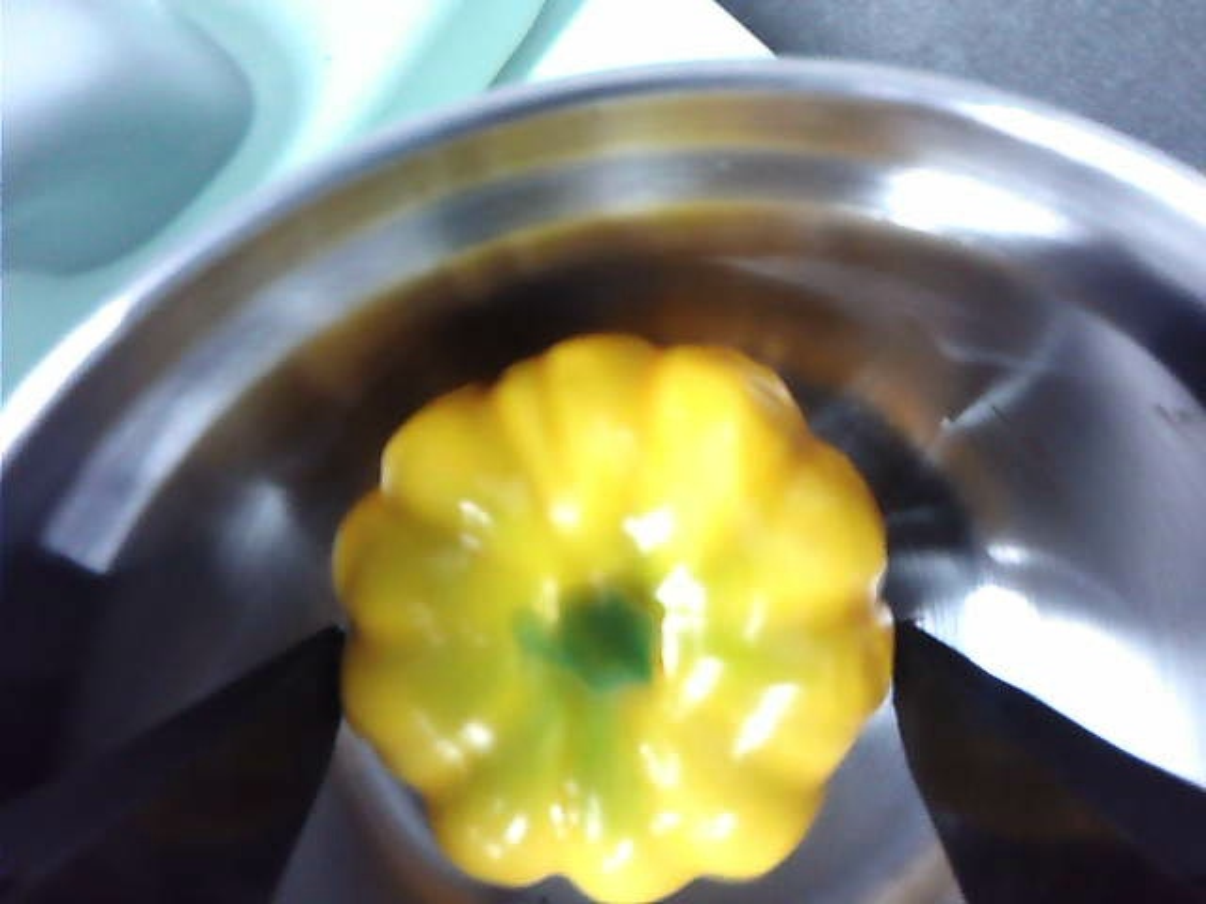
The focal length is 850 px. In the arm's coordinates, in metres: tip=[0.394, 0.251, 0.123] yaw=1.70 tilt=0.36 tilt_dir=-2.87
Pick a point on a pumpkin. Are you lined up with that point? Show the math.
Pumpkin: pixel (615, 603)
Going straight down, the gripper lands at: (624, 653)
Offset right in the image: about 0.000 m
Offset up in the image: about 0.013 m
Image right, in the arm's axes = (cos(yaw), sin(yaw)) = (cos(1.70), sin(1.70)) = (-0.129, 0.992)
Image up, in the arm's axes = (-sin(yaw), cos(yaw)) = (-0.992, -0.129)
Move = offset right * image right + offset up * image up = 0.000 * (-0.129, 0.992) + 0.013 * (-0.992, -0.129) = (-0.013, -0.002) m
Target = tip + move = (0.394, 0.251) + (-0.013, -0.002) = (0.381, 0.249) m
Distance to move = sqrt((-0.013)^2 + (-0.002)^2) = 0.013 m
Lined up (within 0.02 m)? 0.013 < 0.02, so yes
